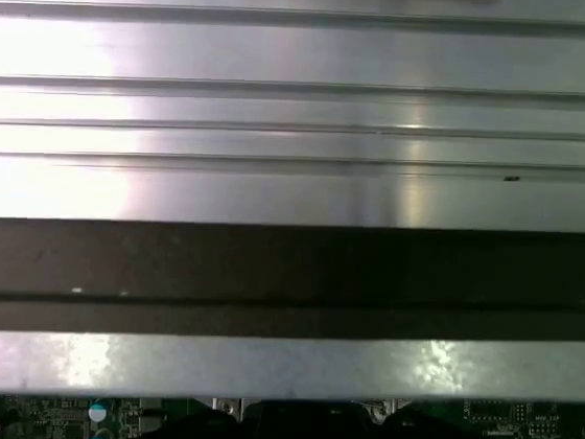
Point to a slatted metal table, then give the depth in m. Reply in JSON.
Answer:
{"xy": [278, 99], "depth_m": 0.223}

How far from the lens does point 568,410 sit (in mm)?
198

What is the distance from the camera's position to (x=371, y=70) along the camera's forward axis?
224 millimetres

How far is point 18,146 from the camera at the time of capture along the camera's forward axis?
0.702 ft

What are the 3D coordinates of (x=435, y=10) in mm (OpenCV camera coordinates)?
(77, -113, 226)

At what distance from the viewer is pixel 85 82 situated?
214 mm

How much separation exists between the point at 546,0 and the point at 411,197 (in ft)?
0.429

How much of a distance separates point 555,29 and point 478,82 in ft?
0.170

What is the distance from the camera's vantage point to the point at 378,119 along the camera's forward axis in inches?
8.95

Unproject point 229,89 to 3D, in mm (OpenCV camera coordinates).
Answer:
(-34, -69, 220)

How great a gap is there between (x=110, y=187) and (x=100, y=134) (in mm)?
29

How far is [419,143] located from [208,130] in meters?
0.116

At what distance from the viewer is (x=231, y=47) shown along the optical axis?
0.219 metres

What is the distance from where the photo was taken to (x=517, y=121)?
0.233m

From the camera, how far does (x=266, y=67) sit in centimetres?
22.0
